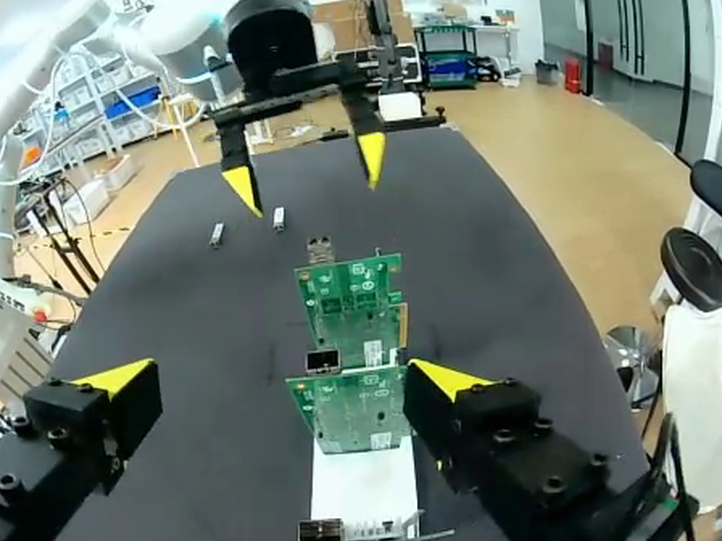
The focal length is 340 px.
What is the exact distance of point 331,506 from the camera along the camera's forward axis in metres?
0.214

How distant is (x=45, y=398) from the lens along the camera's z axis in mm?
50

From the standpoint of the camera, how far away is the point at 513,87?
3284mm

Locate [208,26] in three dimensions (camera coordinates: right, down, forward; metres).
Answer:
(-0.161, -0.281, 0.286)

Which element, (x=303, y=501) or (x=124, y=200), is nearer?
(x=303, y=501)

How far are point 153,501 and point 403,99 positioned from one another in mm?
2413

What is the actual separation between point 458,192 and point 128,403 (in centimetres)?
51.2

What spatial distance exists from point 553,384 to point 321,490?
22.1 centimetres

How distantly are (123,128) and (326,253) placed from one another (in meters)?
4.842

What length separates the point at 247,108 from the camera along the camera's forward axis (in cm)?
25.6

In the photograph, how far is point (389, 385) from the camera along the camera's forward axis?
15.7cm

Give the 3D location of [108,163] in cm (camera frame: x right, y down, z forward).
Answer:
(-272.1, -116.8, 284.0)

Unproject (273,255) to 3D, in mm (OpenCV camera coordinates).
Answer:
(-118, -20, 450)

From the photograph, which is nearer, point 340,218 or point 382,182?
point 340,218

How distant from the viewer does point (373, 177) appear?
24.7 centimetres

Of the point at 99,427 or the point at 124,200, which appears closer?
the point at 99,427

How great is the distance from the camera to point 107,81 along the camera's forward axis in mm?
2901

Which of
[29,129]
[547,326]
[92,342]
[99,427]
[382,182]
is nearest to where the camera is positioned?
[99,427]

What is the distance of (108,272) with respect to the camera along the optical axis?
460 millimetres

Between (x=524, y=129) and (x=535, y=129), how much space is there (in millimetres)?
109

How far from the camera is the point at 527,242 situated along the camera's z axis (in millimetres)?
410

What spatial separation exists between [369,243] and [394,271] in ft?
0.778

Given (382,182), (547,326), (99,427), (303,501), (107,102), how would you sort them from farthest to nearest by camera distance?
(107,102), (382,182), (547,326), (303,501), (99,427)
